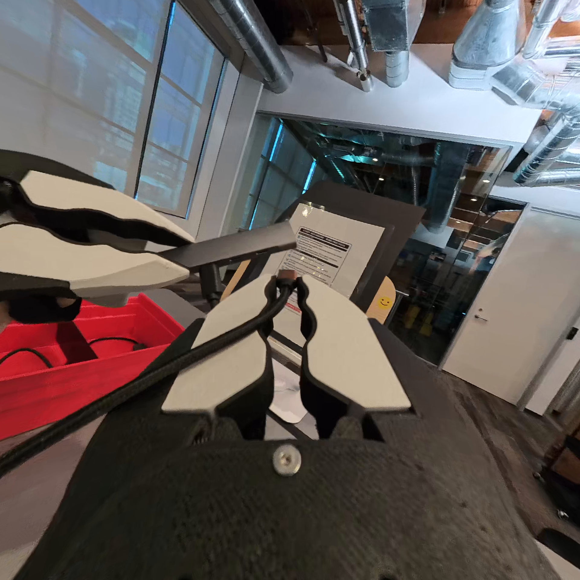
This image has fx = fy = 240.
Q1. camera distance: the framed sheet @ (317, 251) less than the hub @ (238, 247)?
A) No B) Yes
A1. A) No

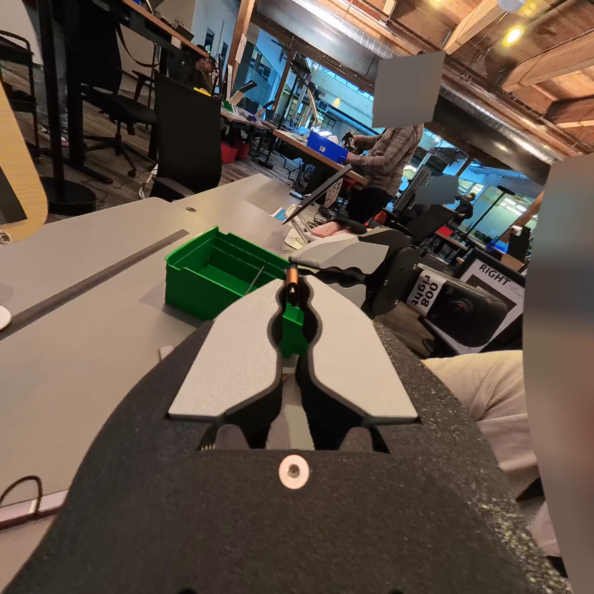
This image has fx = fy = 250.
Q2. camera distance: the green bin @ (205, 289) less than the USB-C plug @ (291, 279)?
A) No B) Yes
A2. A) No

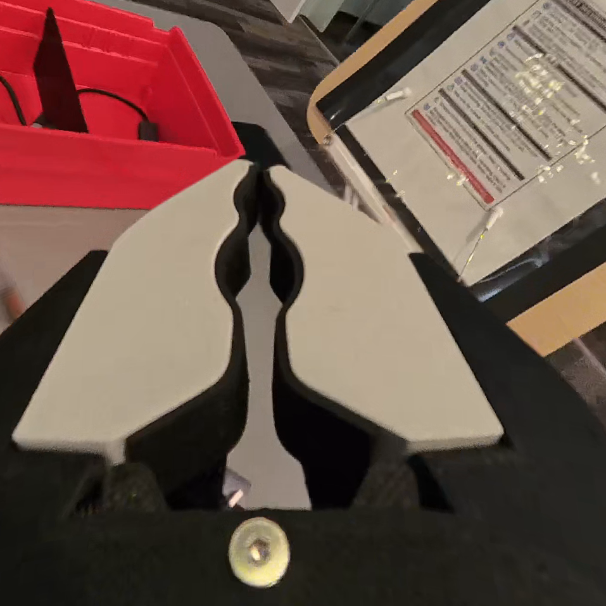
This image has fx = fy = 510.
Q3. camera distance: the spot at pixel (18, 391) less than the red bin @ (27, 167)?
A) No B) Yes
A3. B) Yes

